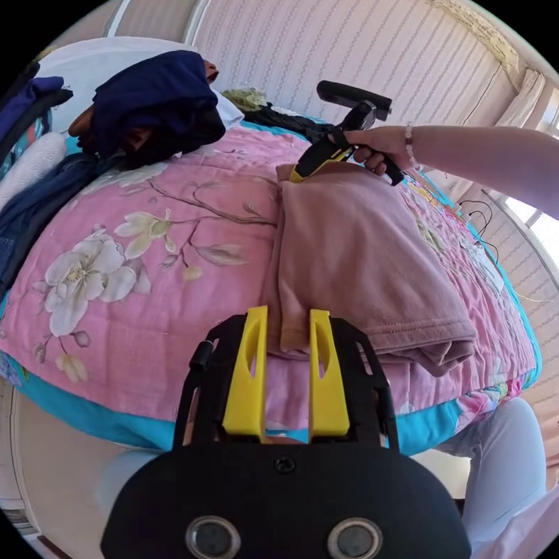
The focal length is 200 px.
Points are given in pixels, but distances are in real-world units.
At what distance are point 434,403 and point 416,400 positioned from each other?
0.124ft

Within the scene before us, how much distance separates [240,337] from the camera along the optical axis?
0.306ft

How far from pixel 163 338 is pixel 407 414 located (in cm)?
24.8

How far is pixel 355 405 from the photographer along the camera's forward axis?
0.060 metres

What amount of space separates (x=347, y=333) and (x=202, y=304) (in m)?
0.116

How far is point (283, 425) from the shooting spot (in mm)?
123

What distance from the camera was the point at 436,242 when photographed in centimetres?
42.2

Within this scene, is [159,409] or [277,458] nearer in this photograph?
[277,458]

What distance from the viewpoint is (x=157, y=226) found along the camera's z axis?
0.617 ft

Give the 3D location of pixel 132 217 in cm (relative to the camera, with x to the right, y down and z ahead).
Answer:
(-16.4, -7.4, 18.6)

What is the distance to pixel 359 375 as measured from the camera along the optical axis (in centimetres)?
7.2

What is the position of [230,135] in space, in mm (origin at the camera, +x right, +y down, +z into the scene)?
(-130, -375, 440)

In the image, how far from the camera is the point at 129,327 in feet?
0.419

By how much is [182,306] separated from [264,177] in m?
0.259

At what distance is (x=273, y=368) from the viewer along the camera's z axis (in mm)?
143

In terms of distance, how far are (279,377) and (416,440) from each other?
0.180 m

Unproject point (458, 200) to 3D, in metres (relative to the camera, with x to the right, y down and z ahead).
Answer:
(1.689, -0.840, 1.373)

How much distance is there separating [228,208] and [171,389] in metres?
0.203

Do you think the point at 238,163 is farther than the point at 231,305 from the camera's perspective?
Yes

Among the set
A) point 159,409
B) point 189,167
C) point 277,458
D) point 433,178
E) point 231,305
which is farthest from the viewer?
point 433,178

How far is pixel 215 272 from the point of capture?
0.179 metres

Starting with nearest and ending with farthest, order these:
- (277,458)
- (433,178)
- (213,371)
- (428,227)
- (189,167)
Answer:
(277,458)
(213,371)
(189,167)
(428,227)
(433,178)

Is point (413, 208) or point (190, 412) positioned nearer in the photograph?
point (190, 412)
